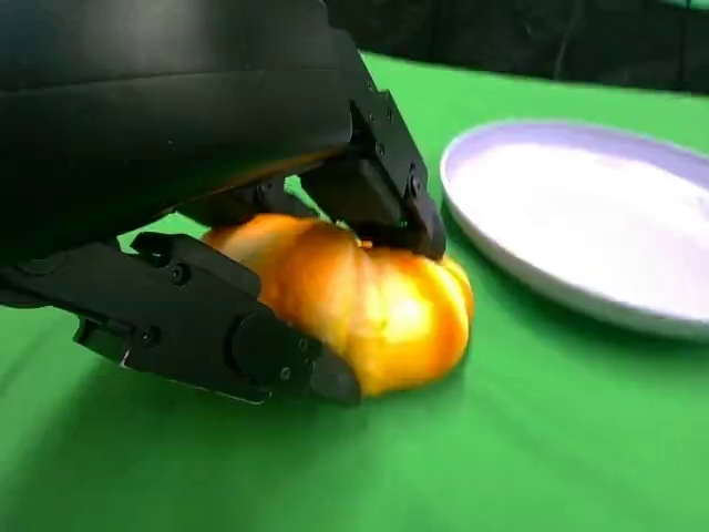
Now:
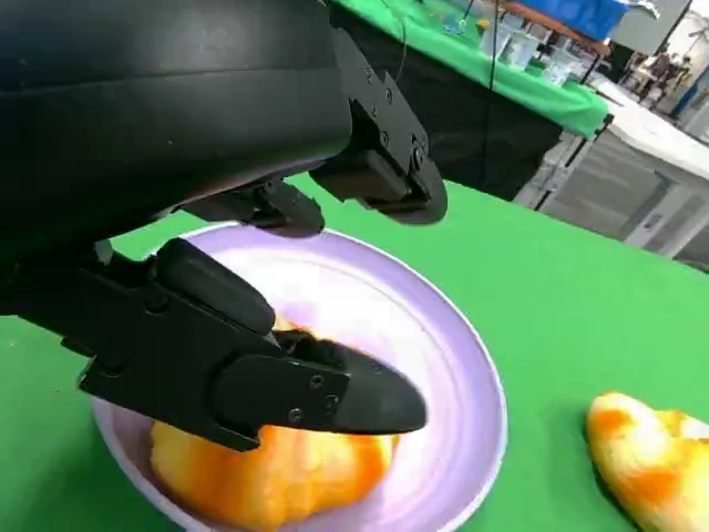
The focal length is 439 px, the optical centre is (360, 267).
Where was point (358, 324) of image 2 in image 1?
[647, 192]
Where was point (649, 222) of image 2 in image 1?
out of view
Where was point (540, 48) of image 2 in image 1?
out of view
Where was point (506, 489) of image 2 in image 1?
out of view
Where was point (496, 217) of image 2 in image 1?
out of view
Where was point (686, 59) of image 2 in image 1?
out of view
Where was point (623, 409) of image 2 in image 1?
out of view
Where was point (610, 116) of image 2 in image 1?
out of view
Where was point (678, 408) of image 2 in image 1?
out of view
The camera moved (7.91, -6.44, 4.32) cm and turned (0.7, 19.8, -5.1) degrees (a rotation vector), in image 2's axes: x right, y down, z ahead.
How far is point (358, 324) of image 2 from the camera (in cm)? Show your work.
In image 1: (647, 192)
Lens distortion: small
Without the rotation = (647, 192) rotated by (-0.7, -19.8, 5.1) degrees = (469, 224)
Shift in x = 469 − 358 = 111 px
Pixels from centre = 469 − 360 = 109 px
Depth = (focal length × move right − pixels from centre × move ahead) / shift = (439 × 7.91 − 109 × 4.32) / 111 = (3472.49 − 470.88) / 111 = 3001.61 / 111 = 27.0 cm
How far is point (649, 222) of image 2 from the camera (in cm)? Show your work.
In image 1: out of view, so can't triangulate
Depth by eye ≈ 113.2 cm
